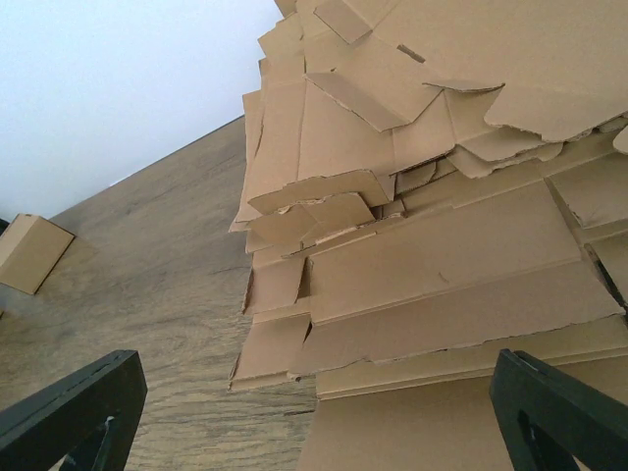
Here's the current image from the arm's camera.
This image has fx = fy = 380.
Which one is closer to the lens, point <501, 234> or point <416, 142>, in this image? point <501, 234>
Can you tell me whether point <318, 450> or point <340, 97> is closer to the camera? point <318, 450>
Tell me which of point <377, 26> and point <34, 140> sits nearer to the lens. point <377, 26>
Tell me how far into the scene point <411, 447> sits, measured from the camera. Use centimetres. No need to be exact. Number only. 19
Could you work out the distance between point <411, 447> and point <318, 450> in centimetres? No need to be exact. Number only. 6
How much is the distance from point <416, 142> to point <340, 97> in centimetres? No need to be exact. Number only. 7
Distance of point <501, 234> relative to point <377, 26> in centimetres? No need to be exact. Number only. 23
